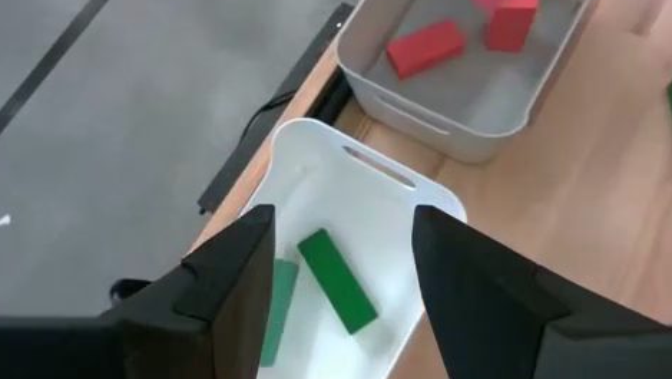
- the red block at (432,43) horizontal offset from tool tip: 0.09 m right
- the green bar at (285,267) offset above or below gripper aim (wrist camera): 0.15 m down
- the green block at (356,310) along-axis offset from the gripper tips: 0.17 m
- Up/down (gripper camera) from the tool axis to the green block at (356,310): Down
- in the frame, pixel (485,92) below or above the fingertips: Above
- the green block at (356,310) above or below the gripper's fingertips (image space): Below
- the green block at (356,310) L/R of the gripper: Right
